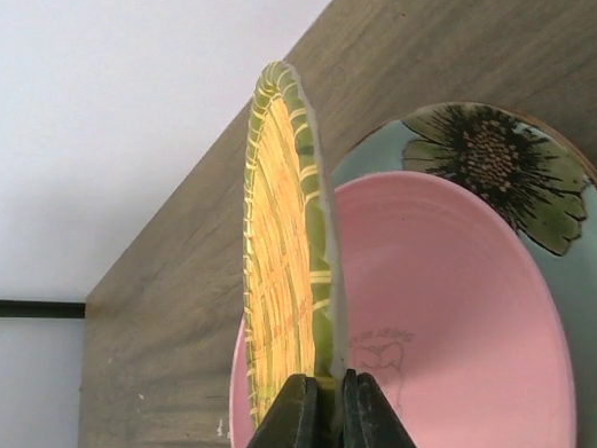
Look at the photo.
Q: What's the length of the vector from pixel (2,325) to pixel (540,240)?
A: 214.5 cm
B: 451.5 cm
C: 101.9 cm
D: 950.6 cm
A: C
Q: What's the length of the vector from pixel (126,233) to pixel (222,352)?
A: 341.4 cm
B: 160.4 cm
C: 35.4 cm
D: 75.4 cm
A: C
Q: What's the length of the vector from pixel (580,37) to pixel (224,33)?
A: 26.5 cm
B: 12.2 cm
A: A
